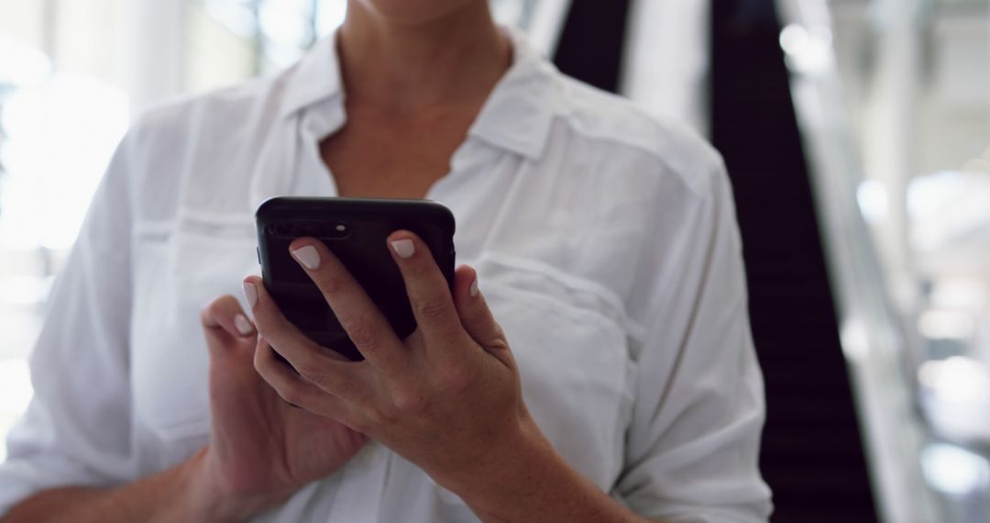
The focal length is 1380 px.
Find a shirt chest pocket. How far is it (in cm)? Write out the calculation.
Position in the image: (567, 363)
Endpoints: (522, 266), (617, 476)
Apparent size = sqrt((617 - 522)**2 + (476 - 266)**2) = 230 px
Real size ~ 11.8 cm
Distance from the camera = focal length * real size / apparent size = 1380 * 11.8 / 230 = 70.8 cm
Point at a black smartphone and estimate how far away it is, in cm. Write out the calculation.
Position in the image: (356, 254)
Endpoints: (262, 269), (453, 243)
Apparent size = sqrt((453 - 262)**2 + (269 - 243)**2) = 193 px
Real size ~ 7.9 cm
Distance from the camera = focal length * real size / apparent size = 1380 * 7.9 / 193 = 56.5 cm
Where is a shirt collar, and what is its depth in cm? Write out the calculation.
Position in the image: (497, 116)
Endpoints: (287, 78), (555, 106)
Apparent size = sqrt((555 - 287)**2 + (106 - 78)**2) = 269 px
Real size ~ 15.2 cm
Distance from the camera = focal length * real size / apparent size = 1380 * 15.2 / 269 = 78.0 cm
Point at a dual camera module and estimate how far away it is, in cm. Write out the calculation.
Position in the image: (310, 229)
Endpoints: (269, 228), (349, 229)
Apparent size = sqrt((349 - 269)**2 + (229 - 228)**2) = 80 px
Real size ~ 3.3 cm
Distance from the camera = focal length * real size / apparent size = 1380 * 3.3 / 80 = 56.9 cm
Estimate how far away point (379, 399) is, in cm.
58.7
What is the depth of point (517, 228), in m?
0.73
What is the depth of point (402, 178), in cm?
76.4
